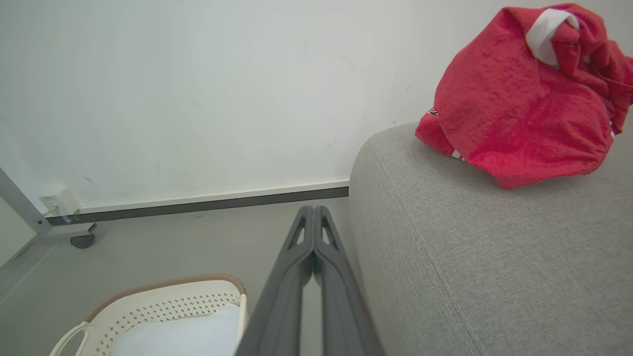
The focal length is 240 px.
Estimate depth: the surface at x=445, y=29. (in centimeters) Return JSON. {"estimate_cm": 57.2}
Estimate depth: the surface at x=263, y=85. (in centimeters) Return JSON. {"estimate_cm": 64.8}
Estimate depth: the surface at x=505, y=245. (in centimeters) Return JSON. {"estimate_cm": 21.3}
